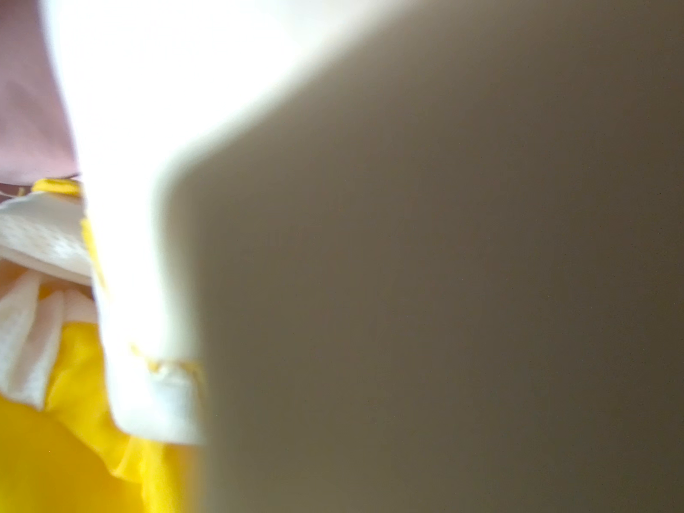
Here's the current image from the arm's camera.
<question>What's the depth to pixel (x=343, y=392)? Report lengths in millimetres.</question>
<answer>97 mm</answer>
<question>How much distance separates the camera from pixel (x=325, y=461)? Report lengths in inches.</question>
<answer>2.7 in</answer>
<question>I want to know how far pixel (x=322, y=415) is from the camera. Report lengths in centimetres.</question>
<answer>9.6 cm</answer>
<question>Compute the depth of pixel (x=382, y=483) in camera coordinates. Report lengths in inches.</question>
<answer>2.4 in</answer>
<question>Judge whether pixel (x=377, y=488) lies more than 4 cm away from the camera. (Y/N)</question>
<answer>Y</answer>
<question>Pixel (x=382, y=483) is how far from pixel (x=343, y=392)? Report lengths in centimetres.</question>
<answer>3.6 cm</answer>
